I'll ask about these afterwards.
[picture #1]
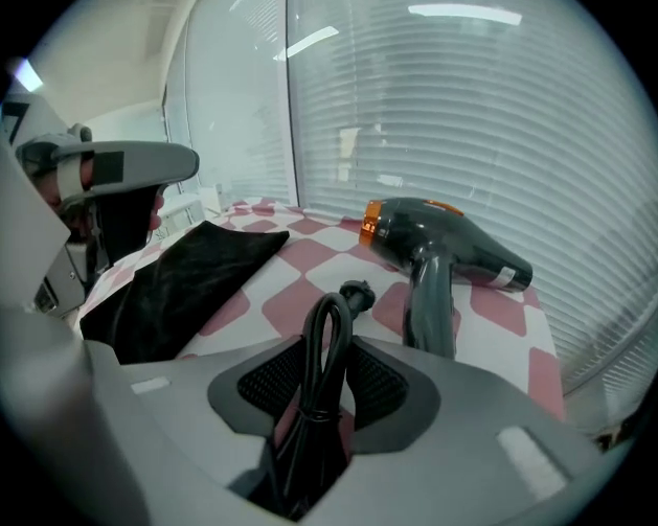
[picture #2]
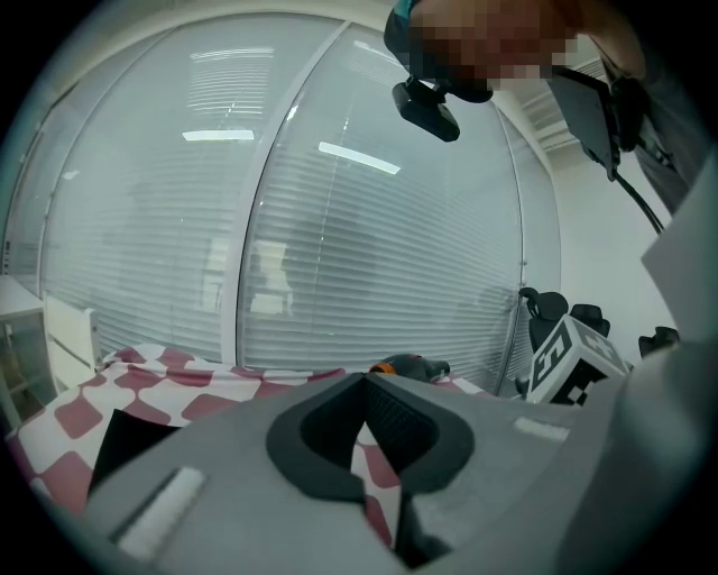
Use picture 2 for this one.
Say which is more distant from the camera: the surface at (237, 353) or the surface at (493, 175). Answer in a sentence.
Of the surface at (237, 353) and the surface at (493, 175), the more distant from the viewpoint is the surface at (493, 175).
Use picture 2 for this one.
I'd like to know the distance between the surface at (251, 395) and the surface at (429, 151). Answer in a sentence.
Taking depth into account, the surface at (251, 395) and the surface at (429, 151) are 77 cm apart.
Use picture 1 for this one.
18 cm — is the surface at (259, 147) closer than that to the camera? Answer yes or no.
no
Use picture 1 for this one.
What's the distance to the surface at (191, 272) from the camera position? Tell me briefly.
The depth of the surface at (191, 272) is 19 cm.
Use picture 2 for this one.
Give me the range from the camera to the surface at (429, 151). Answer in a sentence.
In camera coordinates, the surface at (429, 151) has a depth of 43 cm.
